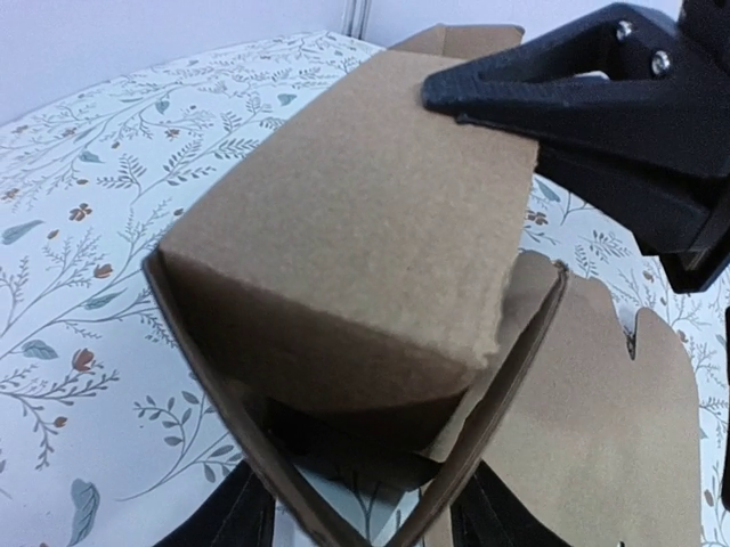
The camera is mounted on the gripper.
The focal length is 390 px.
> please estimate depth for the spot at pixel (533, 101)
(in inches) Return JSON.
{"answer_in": 3.0}
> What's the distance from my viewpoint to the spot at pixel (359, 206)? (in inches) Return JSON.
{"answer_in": 2.6}
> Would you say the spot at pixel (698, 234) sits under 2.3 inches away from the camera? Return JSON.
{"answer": false}
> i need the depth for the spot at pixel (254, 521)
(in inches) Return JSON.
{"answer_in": 3.1}
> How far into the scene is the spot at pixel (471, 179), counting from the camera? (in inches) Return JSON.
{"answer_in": 2.9}
